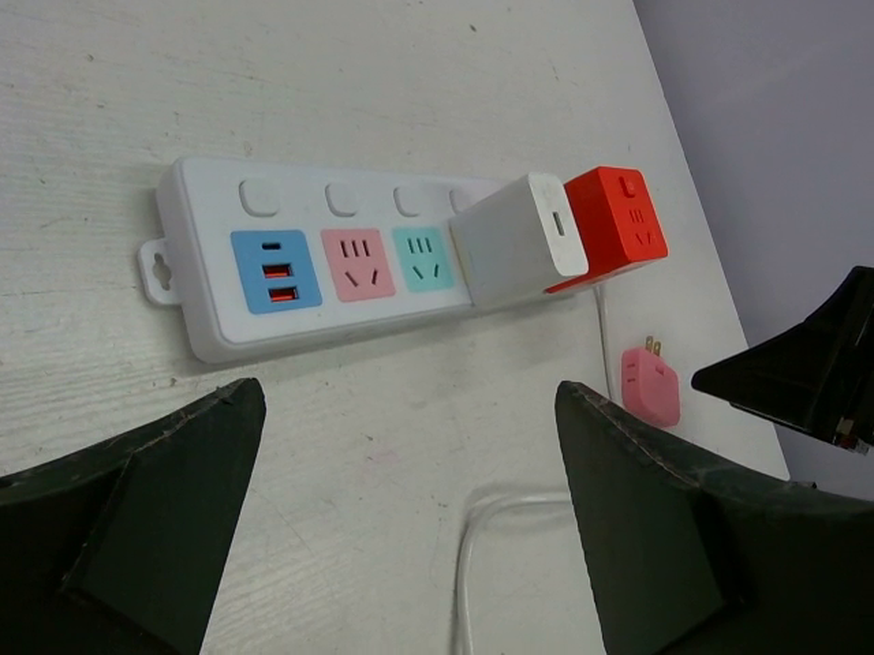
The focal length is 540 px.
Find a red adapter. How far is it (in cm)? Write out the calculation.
Location: (611, 204)
Edges: (576, 179), (609, 276)
Apparent size = √((609 - 576)² + (276 - 179)²) = 102 px
True size ≈ 6.0 cm
Depth = focal length · true size / apparent size = 540 · 6.0 / 102 = 31.8 cm
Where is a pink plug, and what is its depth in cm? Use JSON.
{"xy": [650, 382], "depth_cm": 43.3}
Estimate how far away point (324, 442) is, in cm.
24.6
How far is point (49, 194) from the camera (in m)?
0.20
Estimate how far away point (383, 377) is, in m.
0.28
